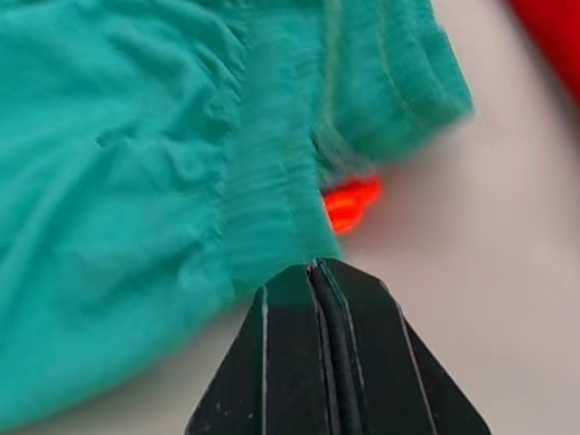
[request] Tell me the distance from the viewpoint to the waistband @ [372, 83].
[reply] 151 mm
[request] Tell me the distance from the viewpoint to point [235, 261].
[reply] 137 mm
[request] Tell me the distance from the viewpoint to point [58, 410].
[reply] 136 mm
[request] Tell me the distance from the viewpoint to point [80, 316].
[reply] 142 mm
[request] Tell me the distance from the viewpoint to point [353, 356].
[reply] 67 mm
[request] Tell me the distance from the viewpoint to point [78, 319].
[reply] 141 mm
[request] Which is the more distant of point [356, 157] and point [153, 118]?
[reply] point [153, 118]
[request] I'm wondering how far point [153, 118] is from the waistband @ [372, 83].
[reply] 63 mm
